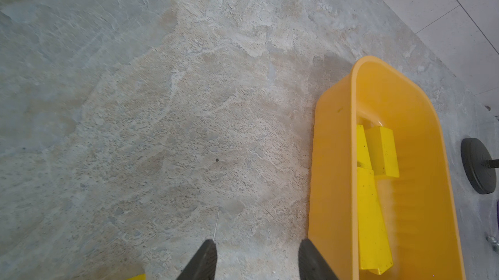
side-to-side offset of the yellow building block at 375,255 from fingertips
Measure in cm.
right: 12.1 cm
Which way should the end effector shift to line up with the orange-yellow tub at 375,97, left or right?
right
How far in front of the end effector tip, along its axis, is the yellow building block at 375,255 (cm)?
6.5 cm
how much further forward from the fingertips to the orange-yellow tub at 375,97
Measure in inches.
7.3 in
